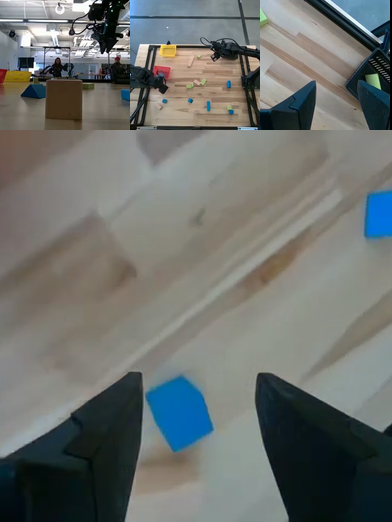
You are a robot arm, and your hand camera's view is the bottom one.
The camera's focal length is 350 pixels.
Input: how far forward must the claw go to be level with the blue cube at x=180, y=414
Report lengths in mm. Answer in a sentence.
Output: The approach-axis offset between the TCP and the blue cube at x=180, y=414 is 109mm.
